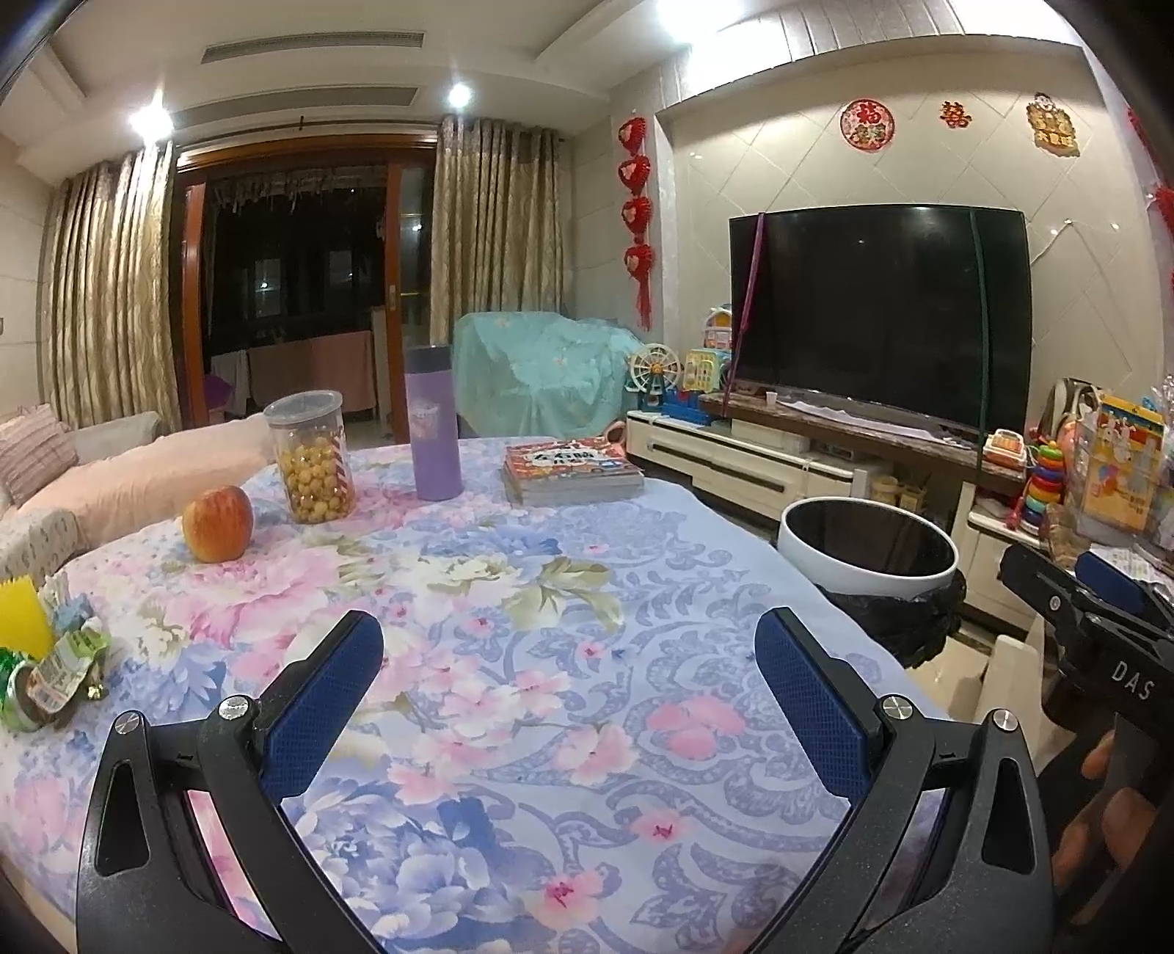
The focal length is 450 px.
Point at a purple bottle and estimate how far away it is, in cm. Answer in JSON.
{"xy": [425, 365], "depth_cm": 50.7}
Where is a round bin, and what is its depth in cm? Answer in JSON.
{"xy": [307, 432], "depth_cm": 45.8}
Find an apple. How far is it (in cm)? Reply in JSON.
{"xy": [218, 521], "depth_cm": 36.8}
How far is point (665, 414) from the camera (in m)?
1.983
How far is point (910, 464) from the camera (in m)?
1.022
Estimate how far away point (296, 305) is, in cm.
289.2
